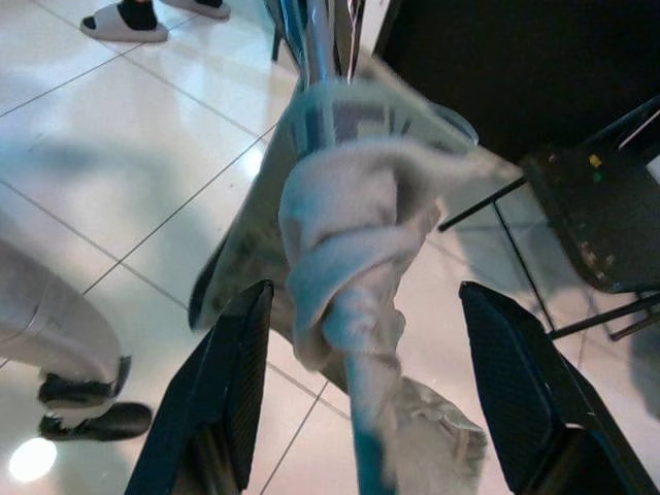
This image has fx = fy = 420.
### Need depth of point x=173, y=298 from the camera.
84.7 centimeters

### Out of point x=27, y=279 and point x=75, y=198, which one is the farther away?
Point x=75, y=198

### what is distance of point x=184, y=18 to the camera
129.1 centimeters

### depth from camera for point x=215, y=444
7.0 centimeters

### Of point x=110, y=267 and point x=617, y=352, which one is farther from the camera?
Point x=617, y=352

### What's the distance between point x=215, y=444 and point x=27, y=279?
38.6 centimeters

